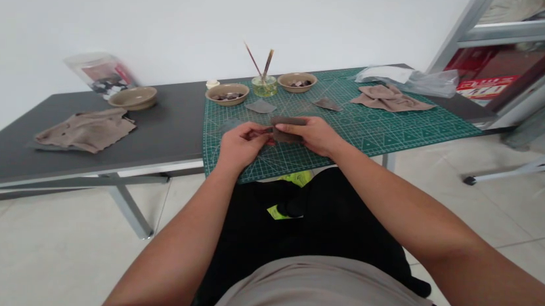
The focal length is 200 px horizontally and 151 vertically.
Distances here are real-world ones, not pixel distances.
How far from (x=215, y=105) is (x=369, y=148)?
1.328 ft

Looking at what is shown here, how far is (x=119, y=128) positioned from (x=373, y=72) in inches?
27.86

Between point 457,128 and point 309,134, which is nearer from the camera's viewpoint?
point 309,134

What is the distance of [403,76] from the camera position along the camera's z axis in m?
0.527

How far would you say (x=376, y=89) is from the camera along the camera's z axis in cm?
51.1

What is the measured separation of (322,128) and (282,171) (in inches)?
5.32

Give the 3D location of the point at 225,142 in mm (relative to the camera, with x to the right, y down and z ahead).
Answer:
(-83, -26, 368)

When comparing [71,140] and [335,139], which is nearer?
[335,139]

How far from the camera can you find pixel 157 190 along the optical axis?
4.027 ft

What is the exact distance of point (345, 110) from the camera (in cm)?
49.1

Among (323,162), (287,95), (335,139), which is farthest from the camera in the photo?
(287,95)

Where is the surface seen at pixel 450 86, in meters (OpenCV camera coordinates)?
(0.490, -0.237, 0.497)

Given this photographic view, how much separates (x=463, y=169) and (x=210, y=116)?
155.2 cm

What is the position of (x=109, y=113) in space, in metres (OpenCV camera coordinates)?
(-0.426, -0.141, 0.549)

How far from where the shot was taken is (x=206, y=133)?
1.524 ft

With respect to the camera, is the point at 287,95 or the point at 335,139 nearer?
the point at 335,139

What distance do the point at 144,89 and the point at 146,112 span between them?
8.1cm

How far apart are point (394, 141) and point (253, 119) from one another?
322 mm

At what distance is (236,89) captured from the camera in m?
0.527

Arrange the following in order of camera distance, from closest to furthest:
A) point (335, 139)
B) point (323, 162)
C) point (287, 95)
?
point (335, 139) → point (323, 162) → point (287, 95)

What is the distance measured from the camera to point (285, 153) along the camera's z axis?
427mm

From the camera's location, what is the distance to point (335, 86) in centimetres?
57.4

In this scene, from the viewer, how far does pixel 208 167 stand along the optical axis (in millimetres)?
426
